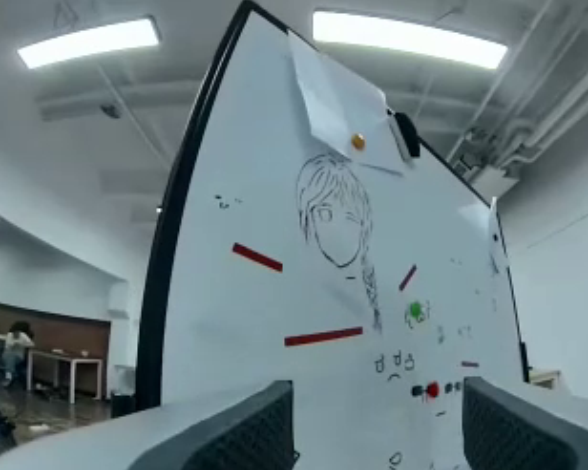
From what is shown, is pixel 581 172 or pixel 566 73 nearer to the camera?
pixel 566 73

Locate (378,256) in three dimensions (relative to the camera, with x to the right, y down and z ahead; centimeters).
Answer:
(13.8, 3.6, 45.8)

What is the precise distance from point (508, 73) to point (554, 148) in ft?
3.539

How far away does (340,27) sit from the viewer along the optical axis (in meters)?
1.456

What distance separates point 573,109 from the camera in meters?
1.506

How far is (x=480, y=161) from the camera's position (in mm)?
2663

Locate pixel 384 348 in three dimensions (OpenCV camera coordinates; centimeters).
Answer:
(13.1, 17.5, 40.3)

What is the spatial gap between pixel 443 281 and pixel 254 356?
0.463 meters

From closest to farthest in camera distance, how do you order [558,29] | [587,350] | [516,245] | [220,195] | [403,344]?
[220,195]
[403,344]
[558,29]
[587,350]
[516,245]

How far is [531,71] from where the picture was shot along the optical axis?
187.3cm

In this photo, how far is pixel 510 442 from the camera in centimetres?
5.0

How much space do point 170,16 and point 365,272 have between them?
2.968m

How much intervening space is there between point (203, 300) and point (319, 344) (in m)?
0.149

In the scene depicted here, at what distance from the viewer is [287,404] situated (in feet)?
0.282

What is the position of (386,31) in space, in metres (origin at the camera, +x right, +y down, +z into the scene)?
(0.470, -1.199, 1.423)

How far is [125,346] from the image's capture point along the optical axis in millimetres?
4447

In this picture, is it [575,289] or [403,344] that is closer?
[403,344]

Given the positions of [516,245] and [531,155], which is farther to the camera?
[516,245]

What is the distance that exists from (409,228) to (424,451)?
421 mm

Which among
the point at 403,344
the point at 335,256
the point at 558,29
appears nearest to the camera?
the point at 335,256

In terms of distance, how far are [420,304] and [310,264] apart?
0.860 feet

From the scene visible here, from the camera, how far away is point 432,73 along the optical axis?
221.5cm

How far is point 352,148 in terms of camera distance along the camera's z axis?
19.64 inches
